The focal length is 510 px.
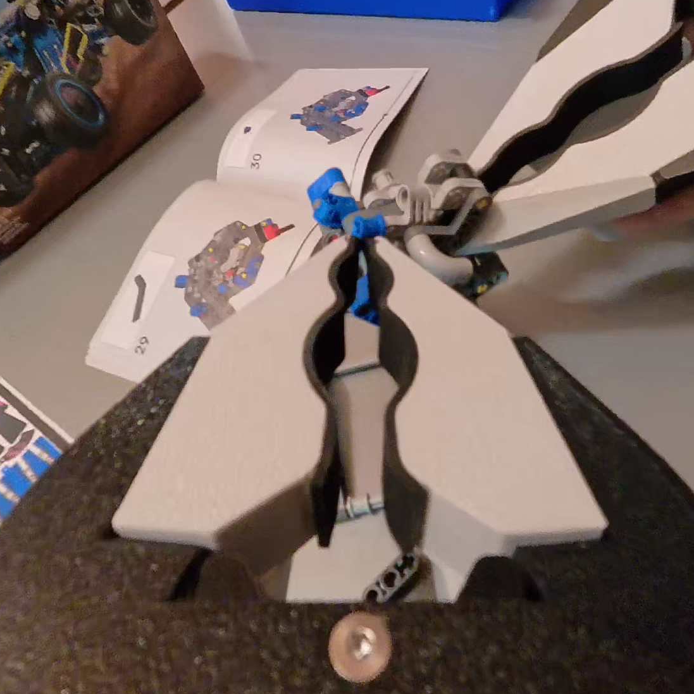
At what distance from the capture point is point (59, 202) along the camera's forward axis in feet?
1.142

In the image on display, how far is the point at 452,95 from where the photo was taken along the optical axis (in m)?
0.312

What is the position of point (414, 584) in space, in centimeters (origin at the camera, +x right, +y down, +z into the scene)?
(2.4, 8.0, 18.3)

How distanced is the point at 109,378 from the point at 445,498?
0.237 meters

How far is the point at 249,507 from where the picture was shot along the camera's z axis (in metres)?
0.070

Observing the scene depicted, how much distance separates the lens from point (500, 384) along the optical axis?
8.7cm

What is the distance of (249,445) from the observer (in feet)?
0.256

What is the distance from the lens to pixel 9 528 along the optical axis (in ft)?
0.225

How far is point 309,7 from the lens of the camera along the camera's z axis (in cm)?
41.2

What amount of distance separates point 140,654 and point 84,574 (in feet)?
0.050

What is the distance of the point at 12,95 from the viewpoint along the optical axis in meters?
0.297

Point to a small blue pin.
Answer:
(367, 224)

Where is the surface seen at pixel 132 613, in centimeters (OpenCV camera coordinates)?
(-2.3, 2.9, 6.0)

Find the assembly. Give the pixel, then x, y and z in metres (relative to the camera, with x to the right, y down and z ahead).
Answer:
(415, 201), at (0.022, -0.046, 0.154)
